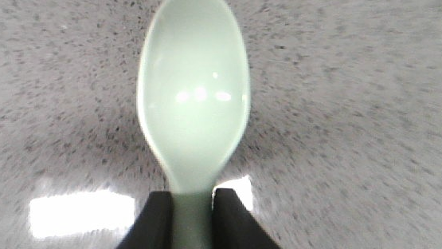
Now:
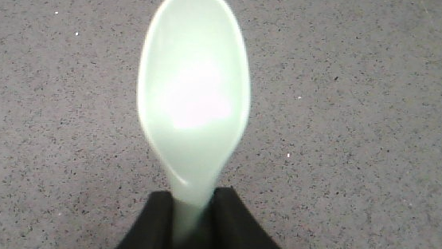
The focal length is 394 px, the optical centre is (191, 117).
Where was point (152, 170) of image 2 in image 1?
hidden
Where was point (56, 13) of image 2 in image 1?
out of view
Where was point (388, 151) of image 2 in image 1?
out of view
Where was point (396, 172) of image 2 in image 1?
out of view
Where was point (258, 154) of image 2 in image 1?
[365, 191]
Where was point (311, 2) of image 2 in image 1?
out of view
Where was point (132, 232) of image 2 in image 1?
on the gripper
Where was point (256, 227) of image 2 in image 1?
on the gripper
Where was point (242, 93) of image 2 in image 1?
moved
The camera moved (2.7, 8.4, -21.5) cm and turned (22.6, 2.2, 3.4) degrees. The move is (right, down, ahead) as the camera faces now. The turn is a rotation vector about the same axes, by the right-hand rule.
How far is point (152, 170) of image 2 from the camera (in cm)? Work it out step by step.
Match in image 1: hidden, so can't triangulate
Depth by eye ≈ 39.9 cm
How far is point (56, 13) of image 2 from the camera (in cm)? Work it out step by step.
Match in image 1: out of view, so can't triangulate
Depth by eye ≈ 46.3 cm
